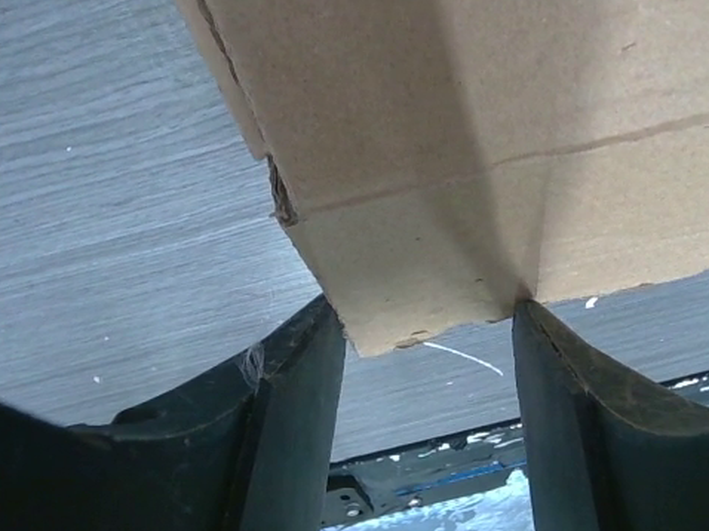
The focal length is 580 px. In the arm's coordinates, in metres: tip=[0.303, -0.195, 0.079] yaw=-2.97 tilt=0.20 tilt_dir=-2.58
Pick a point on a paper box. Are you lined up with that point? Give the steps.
Paper box: pixel (551, 52)
Spot straight below the gripper: (423, 298)
Gap right in the image ≈ 0.022 m
Gap up in the image ≈ 0.068 m
Image right, in the arm's axes = (cos(yaw), sin(yaw)) = (cos(-2.97), sin(-2.97)) = (-0.985, -0.171)
Image up, in the arm's axes = (-sin(yaw), cos(yaw)) = (0.171, -0.985)
Move = gap right · image right + gap up · image up = 0.022 · (-0.985, -0.171) + 0.068 · (0.171, -0.985) = (-0.010, -0.071) m
Target = tip + move = (0.303, -0.195) + (-0.010, -0.071) = (0.293, -0.266) m
Length of the move = √((-0.010)² + (-0.071)²) = 0.072 m
Lined up (within 0.02 m)? 0.072 ≥ 0.02, so no
